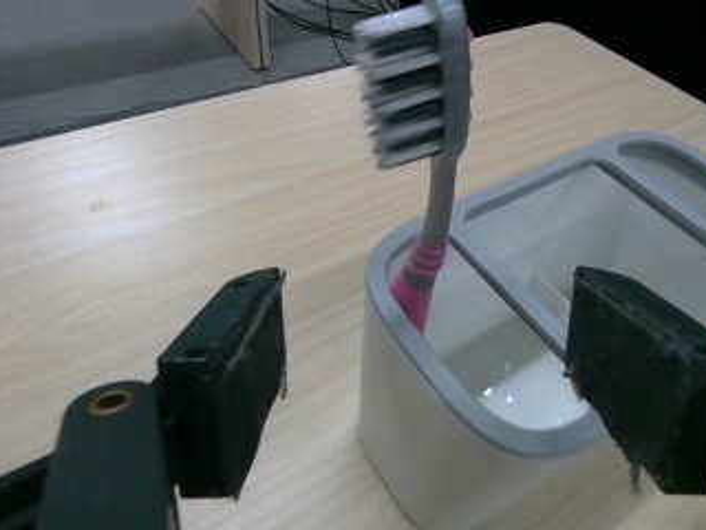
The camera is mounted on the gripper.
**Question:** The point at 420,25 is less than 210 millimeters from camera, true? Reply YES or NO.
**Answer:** YES

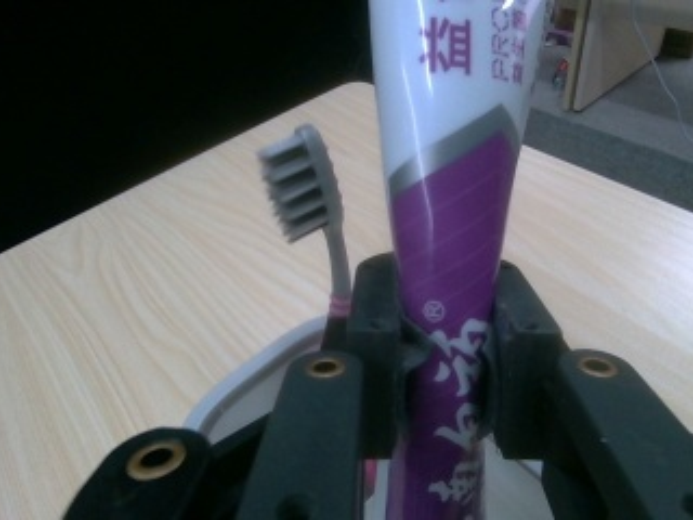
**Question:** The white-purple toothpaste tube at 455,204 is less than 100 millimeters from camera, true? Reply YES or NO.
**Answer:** YES

